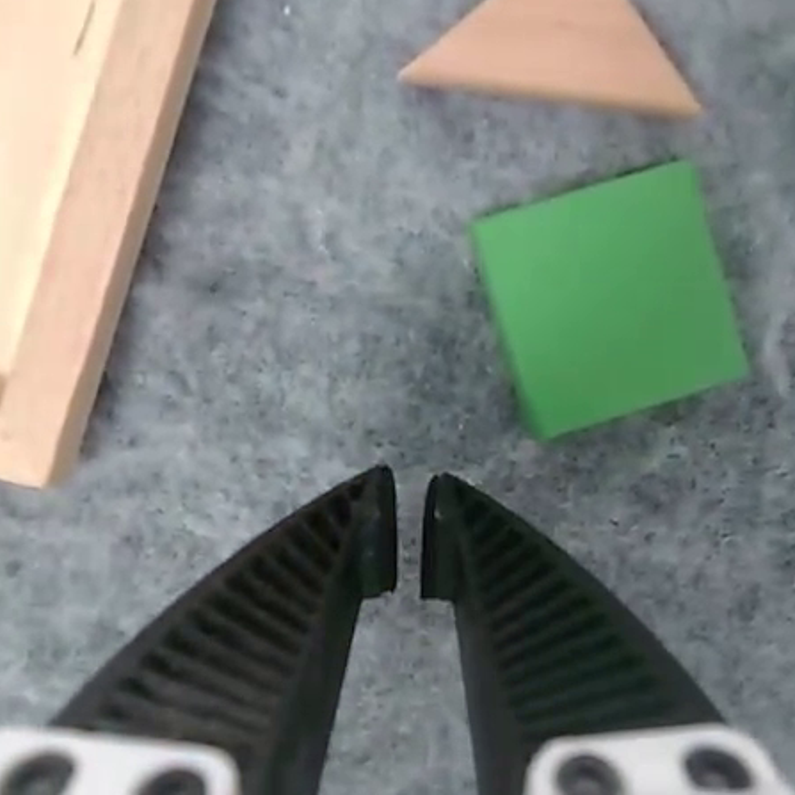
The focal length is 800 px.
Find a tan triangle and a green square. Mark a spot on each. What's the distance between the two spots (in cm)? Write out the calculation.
Tan triangle: at (559, 34), depth ~ 12.3 cm
Green square: at (603, 278), depth ~ 12.3 cm
Gap in the image plane ~ 3.8 cm
Depth gap = 12.3 - 12.3 = 0.0 cm
Distance = sqrt(gap in the image plane**2 + depth gap**2) = sqrt(3.8**2 + 0.0**2) = 3.8 cm
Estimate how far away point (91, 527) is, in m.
0.129
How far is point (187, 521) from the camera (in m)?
0.130
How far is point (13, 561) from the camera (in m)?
0.128
